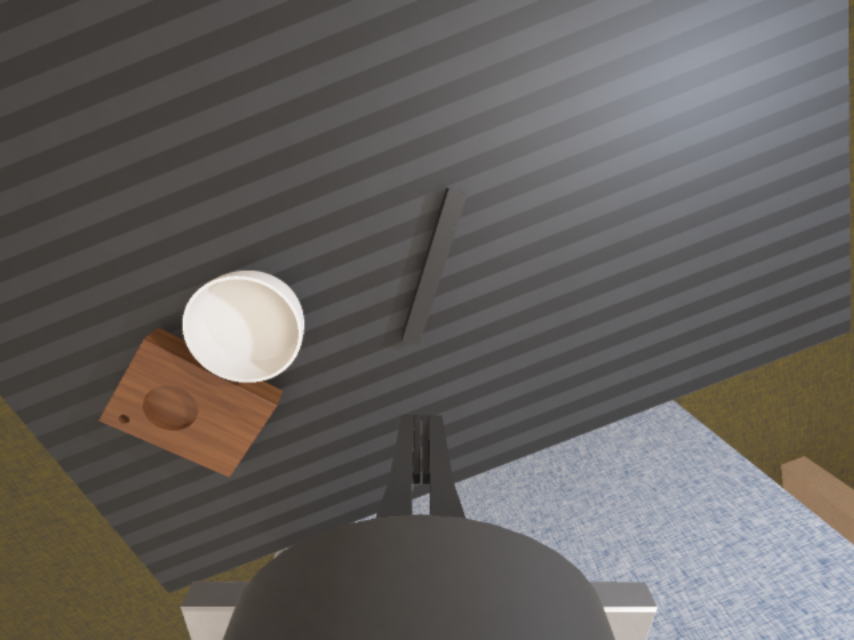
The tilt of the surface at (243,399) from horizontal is 1 deg.
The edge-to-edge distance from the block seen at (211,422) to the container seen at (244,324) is 0.8cm.
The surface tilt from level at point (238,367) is 84 deg.
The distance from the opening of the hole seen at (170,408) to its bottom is 0.7cm.
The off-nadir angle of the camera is 21 deg.
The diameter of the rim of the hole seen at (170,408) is 3.9cm.
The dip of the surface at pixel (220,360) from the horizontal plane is 84 deg.
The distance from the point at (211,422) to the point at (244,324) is 8.1cm.
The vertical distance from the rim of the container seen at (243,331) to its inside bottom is 2.7cm.
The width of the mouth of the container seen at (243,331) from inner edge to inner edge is 7.5cm.
